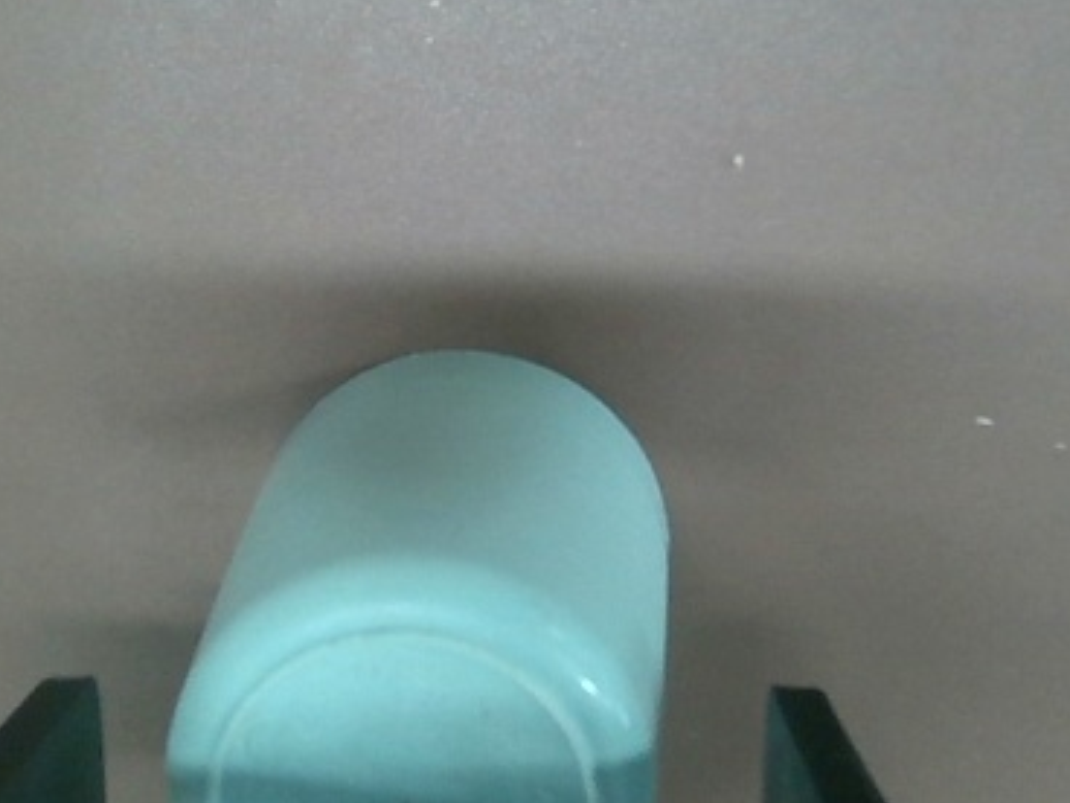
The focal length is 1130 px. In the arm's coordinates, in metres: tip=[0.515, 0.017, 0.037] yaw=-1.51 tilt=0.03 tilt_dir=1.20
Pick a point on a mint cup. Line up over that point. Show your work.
Mint cup: pixel (428, 682)
Where the gripper would land: (445, 714)
Gap right in the image ≈ 0.001 m
Gap up in the image ≈ 0.023 m
Image right, in the arm's axes = (cos(yaw), sin(yaw)) = (cos(-1.51), sin(-1.51)) = (0.061, -0.998)
Image up, in the arm's axes = (-sin(yaw), cos(yaw)) = (0.998, 0.061)
Move = gap right × image right + gap up × image up = 0.001 × (0.061, -0.998) + 0.023 × (0.998, 0.061) = (0.023, 0.000) m
New position = tip + move = (0.515, 0.017) + (0.023, 0.000) = (0.538, 0.017) m
Length of the move = √(0.023² + 0.000²) = 0.023 m
Lined up before the move (within 0.02 m)? 0.023 ≥ 0.02, so no
